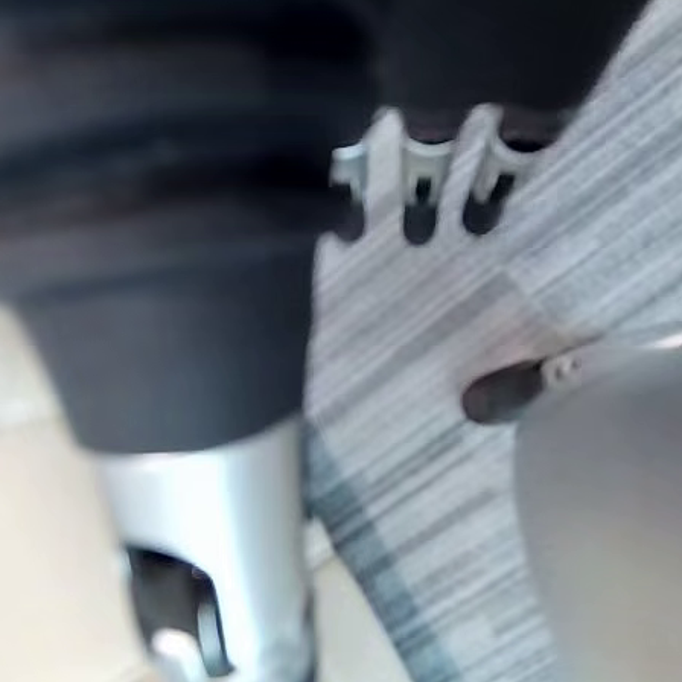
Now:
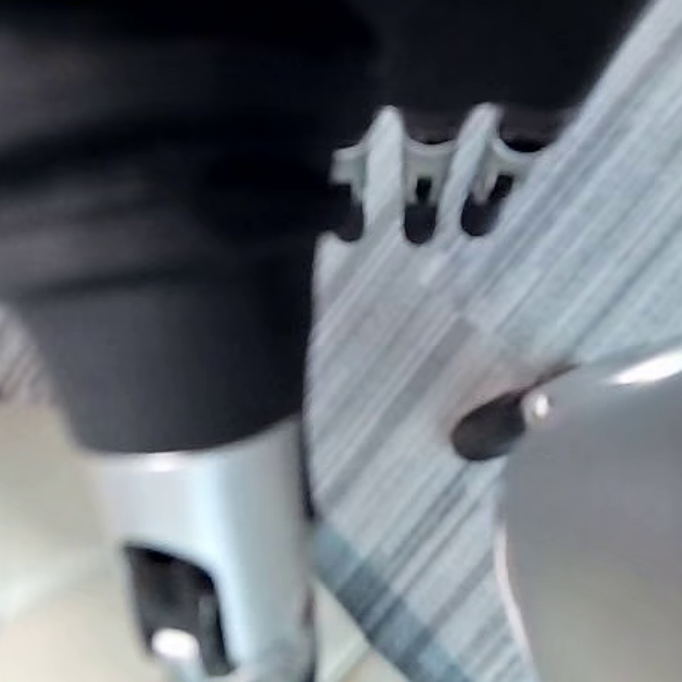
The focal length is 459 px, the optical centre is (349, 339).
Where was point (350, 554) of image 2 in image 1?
[334, 472]
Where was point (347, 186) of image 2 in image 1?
on the gripper
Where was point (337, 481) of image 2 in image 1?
[337, 402]
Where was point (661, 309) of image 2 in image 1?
out of view
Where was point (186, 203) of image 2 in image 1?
on the gripper
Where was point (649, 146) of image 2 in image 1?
out of view
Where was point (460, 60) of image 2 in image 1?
on the gripper
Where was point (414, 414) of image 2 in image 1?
[431, 356]
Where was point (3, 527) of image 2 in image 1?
[15, 344]
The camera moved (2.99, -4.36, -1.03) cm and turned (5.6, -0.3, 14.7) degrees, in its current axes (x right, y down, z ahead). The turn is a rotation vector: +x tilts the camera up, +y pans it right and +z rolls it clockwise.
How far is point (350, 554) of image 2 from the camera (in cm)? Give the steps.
Match in image 1: (334, 472)
Lens distortion: small
With the camera's turn undone = (334, 472) rotated by (-5.6, 0.3, -14.7) degrees = (377, 521)
Disparity in y = 521 - 554 = -33 px
Pixels from centre = 521 - 339 = 182 px
Depth = (focal length × move down - pixels from centre × move ahead) / disparity = (459 × (-4.36) - 182 × (-1.03)) / (-33) = (-2001.24 - (-187.46)) / (-33) = -1813.78 / (-33) = 55.0 cm
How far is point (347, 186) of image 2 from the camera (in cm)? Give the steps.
Match in image 1: it moves with the camera, so can't triangulate
Estimated depth ≈ 5.7 cm
